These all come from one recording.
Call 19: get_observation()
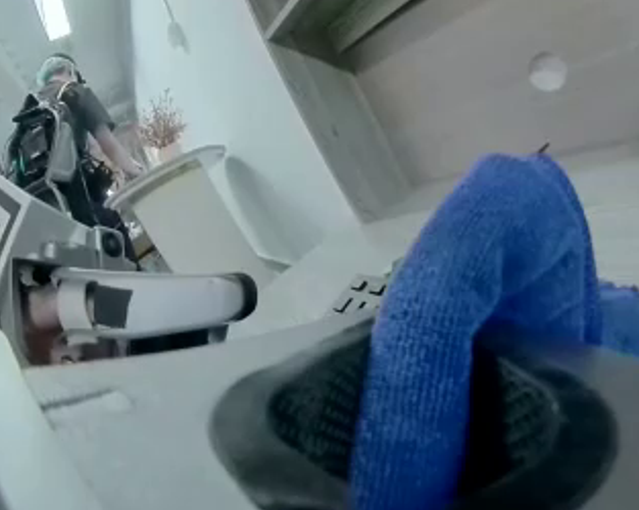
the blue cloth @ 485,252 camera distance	8 cm
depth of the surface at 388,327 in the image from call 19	8 cm
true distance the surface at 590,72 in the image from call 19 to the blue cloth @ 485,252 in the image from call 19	34 cm
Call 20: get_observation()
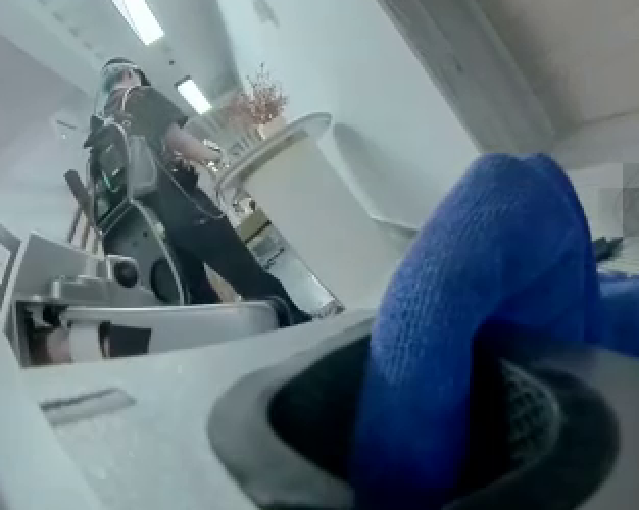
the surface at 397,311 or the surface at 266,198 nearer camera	the surface at 397,311
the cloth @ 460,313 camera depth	8 cm
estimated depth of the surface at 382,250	115 cm
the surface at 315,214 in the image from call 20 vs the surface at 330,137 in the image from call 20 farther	the surface at 330,137 in the image from call 20
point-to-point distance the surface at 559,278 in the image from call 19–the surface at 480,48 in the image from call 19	36 cm
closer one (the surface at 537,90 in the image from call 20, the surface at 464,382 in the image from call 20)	the surface at 464,382 in the image from call 20
